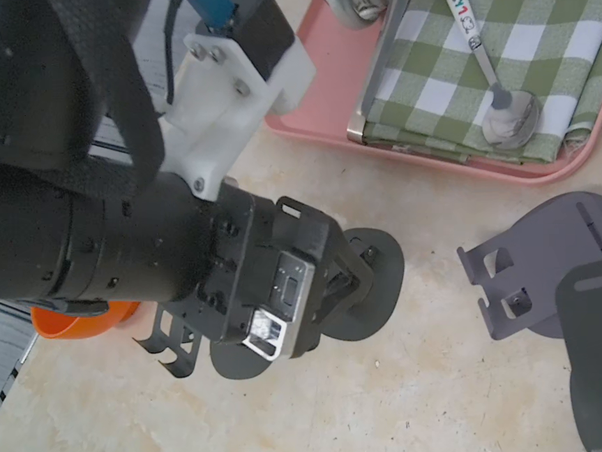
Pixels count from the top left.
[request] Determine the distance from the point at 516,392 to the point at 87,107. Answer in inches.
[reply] 9.3 inches
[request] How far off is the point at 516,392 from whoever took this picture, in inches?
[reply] 9.6 inches
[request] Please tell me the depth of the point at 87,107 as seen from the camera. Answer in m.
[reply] 0.161 meters
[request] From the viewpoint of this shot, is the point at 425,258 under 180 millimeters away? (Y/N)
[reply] N
